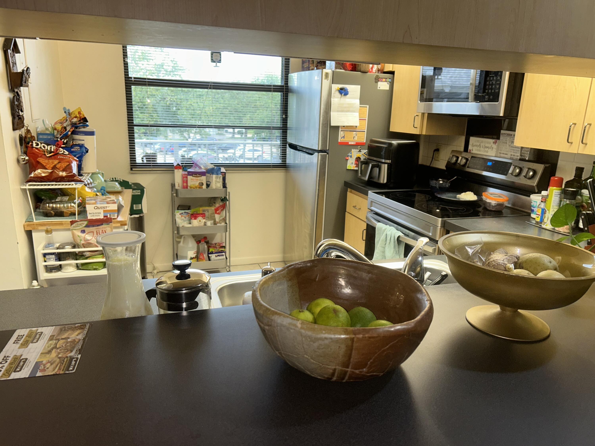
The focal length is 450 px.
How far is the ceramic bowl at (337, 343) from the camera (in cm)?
67.4
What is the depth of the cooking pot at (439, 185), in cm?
299.1
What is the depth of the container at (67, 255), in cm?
214.5
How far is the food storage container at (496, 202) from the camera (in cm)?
252.2
